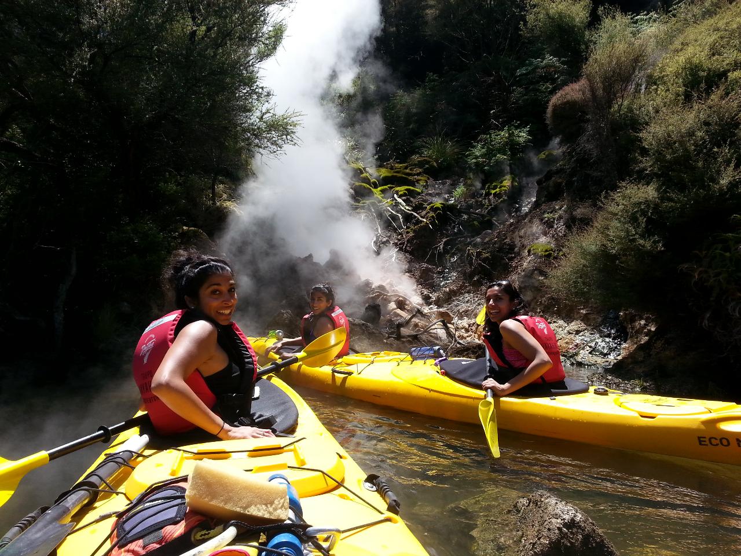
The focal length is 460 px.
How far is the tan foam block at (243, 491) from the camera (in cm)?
125.5
